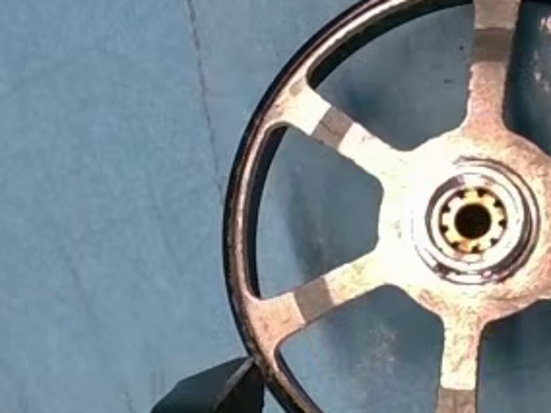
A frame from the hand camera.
From the lens, the spoked rotor @ [501, 229] is about 12 cm away.
From the lens, point [148, 167] is about 17 cm away.
From the lens, point [212, 70] is about 16 cm away.
From the lens, point [293, 206] is about 15 cm away.
From the lens, point [522, 101] is about 13 cm away.
From the lens, point [435, 258] is about 12 cm away.
Point [179, 125] is at a depth of 17 cm.
Point [317, 305] has a depth from the camera of 14 cm.
